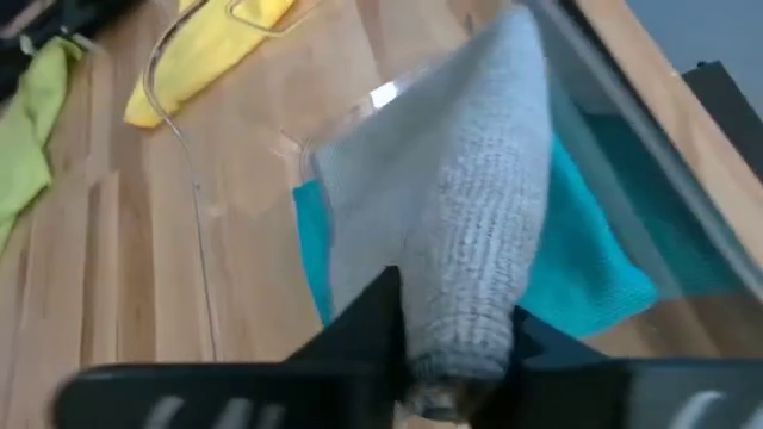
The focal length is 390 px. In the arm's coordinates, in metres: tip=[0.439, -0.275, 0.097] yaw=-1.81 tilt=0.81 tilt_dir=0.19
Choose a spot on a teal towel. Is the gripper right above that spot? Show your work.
Teal towel: at (597, 262)
Spot straight below the gripper: (487, 316)
Offset right in the picture ≈ 0.052 m
Offset up in the picture ≈ 0.017 m
Picture right, in the arm's axes = (cos(yaw), sin(yaw)) = (cos(-1.81), sin(-1.81)) = (-0.237, -0.972)
Picture up, in the arm's axes = (-sin(yaw), cos(yaw)) = (0.972, -0.237)
Move = offset right × picture right + offset up × picture up = 0.052 × (-0.237, -0.972) + 0.017 × (0.972, -0.237) = (0.004, -0.055) m
Goal = tip + move = (0.439, -0.275) + (0.004, -0.055) = (0.443, -0.330) m
Length of the move = √(0.004² + (-0.055)²) = 0.055 m
Lined up (within 0.02 m)? 0.055 ≥ 0.02, so no
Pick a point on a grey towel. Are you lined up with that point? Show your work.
Grey towel: at (471, 297)
Spot straight below the gripper: (487, 316)
Offset right in the picture ≈ 0.020 m, ignoring height (the point only appears left of the landing spot because of the viewpoint)
Offset up in the picture ≈ -0.010 m, ignoring height (the point only appears above the landing spot because of the viewpoint)
Picture right, in the arm's axes = (cos(yaw), sin(yaw)) = (cos(-1.81), sin(-1.81)) = (-0.237, -0.972)
Picture up, in the arm's axes = (-sin(yaw), cos(yaw)) = (0.972, -0.237)
Move = offset right × picture right + offset up × picture up = 0.020 × (-0.237, -0.972) + (-0.010) × (0.972, -0.237) = (-0.014, -0.017) m
Goal = tip + move = (0.439, -0.275) + (-0.014, -0.017) = (0.425, -0.292) m
Length of the move = √((-0.014)² + (-0.017)²) = 0.022 m
Lined up (within 0.02 m)? 0.022 ≥ 0.02, so no
